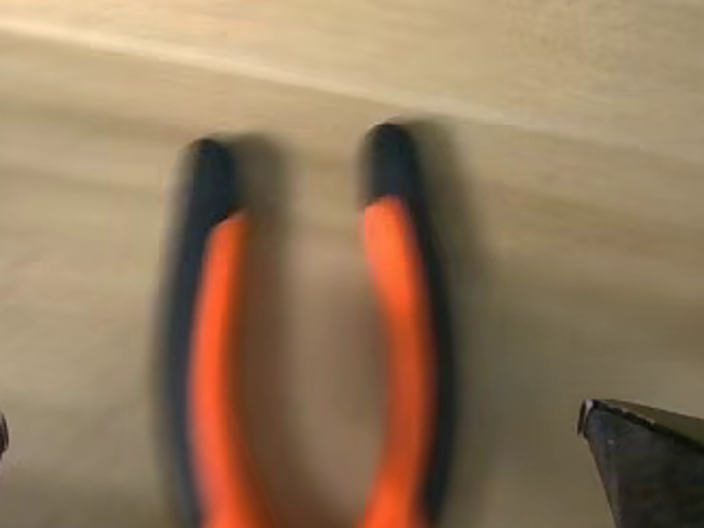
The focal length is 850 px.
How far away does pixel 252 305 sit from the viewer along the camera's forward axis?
0.172 meters

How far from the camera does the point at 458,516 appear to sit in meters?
0.160

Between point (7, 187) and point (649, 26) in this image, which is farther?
point (649, 26)

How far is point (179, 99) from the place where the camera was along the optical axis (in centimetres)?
18.7

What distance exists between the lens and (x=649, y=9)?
20.5cm

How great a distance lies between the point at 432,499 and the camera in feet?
0.484

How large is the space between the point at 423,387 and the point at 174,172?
2.79 inches

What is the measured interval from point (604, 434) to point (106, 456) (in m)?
0.096

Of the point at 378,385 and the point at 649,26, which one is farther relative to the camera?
the point at 649,26

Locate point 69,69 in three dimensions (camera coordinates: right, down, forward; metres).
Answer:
(-0.063, -0.044, 0.187)

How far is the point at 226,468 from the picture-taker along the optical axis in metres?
0.146

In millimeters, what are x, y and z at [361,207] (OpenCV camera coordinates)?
(2, -11, 182)

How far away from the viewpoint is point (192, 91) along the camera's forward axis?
0.188 metres

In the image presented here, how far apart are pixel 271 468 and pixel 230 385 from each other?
1.8 cm

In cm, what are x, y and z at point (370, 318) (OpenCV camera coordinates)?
(0.3, 1.1, 17.4)

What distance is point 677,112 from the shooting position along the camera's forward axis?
0.647 feet

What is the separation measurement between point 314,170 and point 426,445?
0.215 ft

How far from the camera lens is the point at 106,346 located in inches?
6.55
